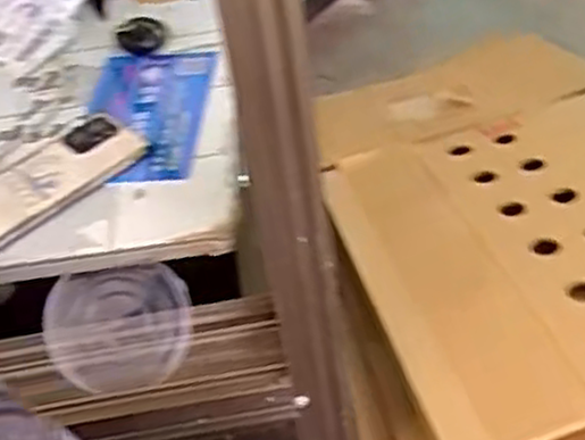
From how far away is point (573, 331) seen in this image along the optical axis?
2.250ft

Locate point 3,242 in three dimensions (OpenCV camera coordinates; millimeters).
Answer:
(-217, 17, 632)

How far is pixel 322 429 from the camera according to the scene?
67.5 centimetres

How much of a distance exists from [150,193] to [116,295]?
87mm

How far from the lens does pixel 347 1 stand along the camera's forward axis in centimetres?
275.6

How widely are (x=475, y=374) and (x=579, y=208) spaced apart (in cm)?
24.7

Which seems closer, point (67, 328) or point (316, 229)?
point (316, 229)

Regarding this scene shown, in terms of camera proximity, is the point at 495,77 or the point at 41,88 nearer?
the point at 41,88

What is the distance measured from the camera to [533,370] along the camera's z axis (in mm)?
659

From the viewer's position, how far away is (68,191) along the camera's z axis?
2.148ft

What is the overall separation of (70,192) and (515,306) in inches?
15.22

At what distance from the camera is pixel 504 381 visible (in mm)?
656

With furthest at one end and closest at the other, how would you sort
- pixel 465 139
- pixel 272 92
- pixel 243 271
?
pixel 465 139
pixel 243 271
pixel 272 92

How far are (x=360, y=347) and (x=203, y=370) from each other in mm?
207

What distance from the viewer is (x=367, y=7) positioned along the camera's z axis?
2.75 meters

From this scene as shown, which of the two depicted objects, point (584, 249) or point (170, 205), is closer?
point (170, 205)

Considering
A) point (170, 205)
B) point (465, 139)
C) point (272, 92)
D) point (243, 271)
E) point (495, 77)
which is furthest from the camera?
point (495, 77)

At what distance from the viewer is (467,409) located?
2.135 feet

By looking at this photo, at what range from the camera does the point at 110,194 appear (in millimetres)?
659

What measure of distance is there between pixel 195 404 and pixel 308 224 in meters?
0.20

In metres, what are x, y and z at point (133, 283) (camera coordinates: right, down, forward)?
(-0.127, 0.051, 0.670)

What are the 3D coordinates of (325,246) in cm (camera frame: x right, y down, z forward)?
(2.2, 1.7, 55.7)

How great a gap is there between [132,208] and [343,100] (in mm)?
590
